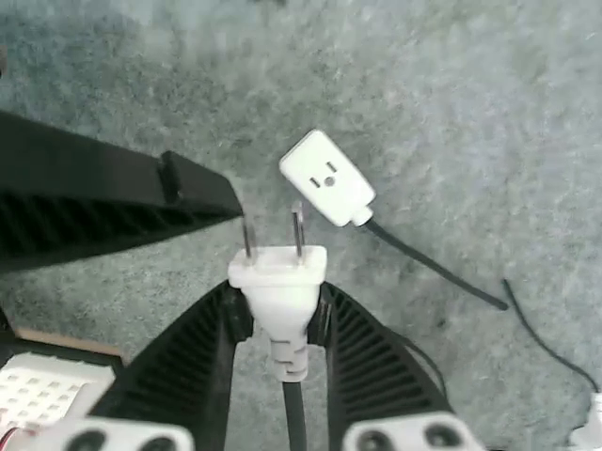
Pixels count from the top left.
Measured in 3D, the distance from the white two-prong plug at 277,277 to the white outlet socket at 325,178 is 5.0 inches.
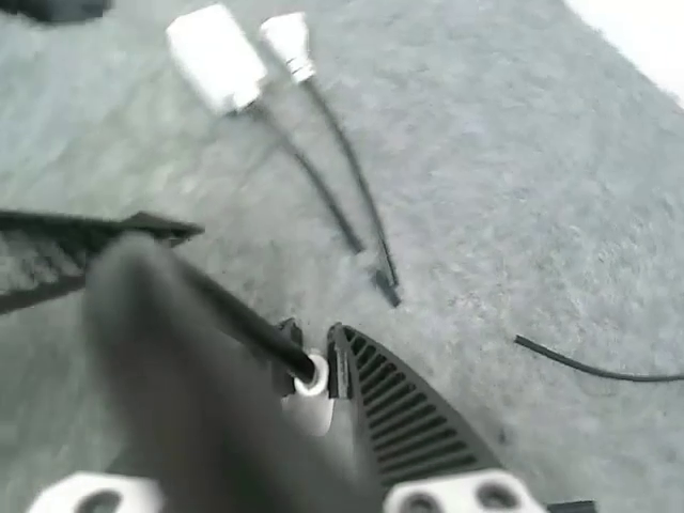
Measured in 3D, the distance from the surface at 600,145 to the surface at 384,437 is 12.1 inches.
